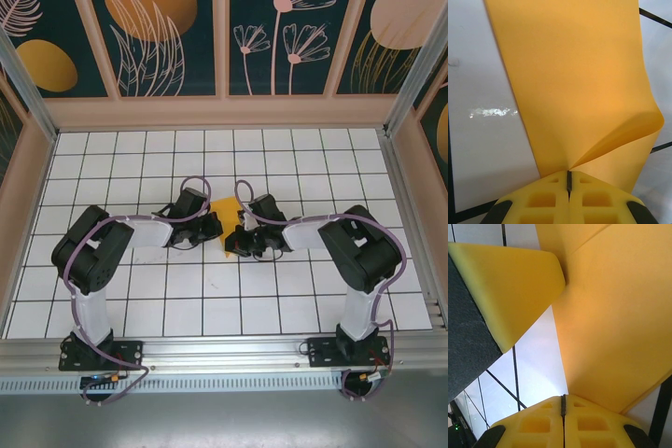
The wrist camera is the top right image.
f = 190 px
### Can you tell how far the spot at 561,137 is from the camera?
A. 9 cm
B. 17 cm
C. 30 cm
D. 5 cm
A. 9 cm

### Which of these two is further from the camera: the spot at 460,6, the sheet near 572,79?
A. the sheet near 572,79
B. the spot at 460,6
A. the sheet near 572,79

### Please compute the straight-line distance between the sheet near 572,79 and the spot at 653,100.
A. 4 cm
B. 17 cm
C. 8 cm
C. 8 cm

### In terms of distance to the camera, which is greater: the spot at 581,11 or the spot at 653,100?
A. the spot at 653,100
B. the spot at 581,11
A. the spot at 653,100

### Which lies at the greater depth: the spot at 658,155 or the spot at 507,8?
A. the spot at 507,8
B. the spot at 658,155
B. the spot at 658,155

